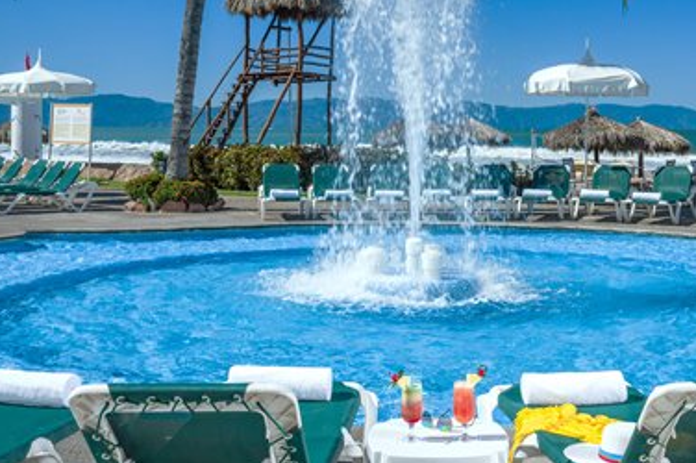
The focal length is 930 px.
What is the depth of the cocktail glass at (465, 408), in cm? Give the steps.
Opposite edges: (464, 380), (464, 431)
True size: about 20.5 cm
Size in pixels = 431 - 380 = 51 px
Depth = focal length * true size / size in pixels = 930 * 20.5 / 51 = 373.8 cm
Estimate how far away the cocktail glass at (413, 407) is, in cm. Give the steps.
Opposite edges: (411, 376), (411, 438)
True size: about 24.4 cm
Size in pixels = 438 - 376 = 62 px
Depth = focal length * true size / size in pixels = 930 * 24.4 / 62 = 366.0 cm
